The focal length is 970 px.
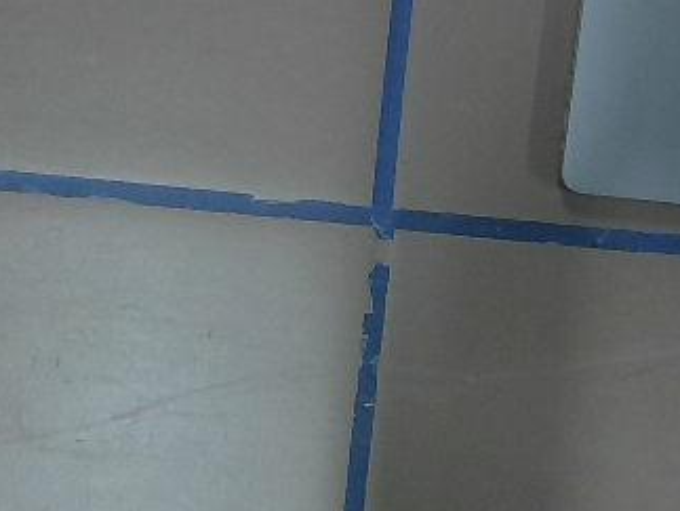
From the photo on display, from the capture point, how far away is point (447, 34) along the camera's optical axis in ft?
1.52

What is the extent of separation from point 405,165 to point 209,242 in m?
0.10

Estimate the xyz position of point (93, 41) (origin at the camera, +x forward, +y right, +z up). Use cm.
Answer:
(46.4, -11.7, 10.2)

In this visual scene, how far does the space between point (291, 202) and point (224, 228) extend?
0.114 ft

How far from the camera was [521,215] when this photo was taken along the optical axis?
0.47 m

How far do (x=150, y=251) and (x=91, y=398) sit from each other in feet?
0.26

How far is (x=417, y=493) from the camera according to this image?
0.47 m

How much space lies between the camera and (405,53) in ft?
1.52

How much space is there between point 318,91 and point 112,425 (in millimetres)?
191

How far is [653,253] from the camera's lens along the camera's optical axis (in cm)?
47.0

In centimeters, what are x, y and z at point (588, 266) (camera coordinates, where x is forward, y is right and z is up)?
(47.0, 11.8, -0.5)

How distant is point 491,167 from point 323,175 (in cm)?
8.0

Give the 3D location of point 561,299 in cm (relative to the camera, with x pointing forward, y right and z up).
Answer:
(47.1, 10.6, -2.1)

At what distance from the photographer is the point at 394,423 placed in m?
0.47

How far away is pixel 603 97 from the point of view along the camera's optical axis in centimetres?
45.9

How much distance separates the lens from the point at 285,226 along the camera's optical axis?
18.45 inches

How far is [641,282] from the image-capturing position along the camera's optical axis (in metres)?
0.47

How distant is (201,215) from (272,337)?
0.224 feet
